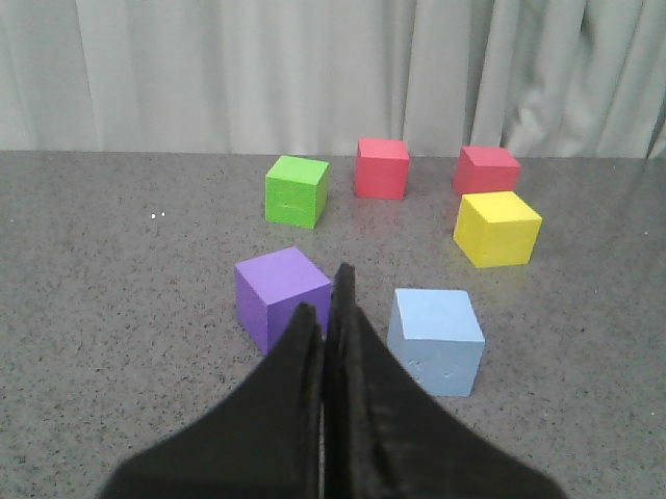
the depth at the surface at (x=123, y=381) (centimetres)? 39.2 centimetres
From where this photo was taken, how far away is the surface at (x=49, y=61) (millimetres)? 659 millimetres
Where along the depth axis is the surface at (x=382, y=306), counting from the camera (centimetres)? 48.6 centimetres
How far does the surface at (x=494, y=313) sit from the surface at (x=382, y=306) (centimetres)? 10.7 centimetres
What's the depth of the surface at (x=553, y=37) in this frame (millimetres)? 725 millimetres
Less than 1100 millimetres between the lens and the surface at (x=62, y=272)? yes
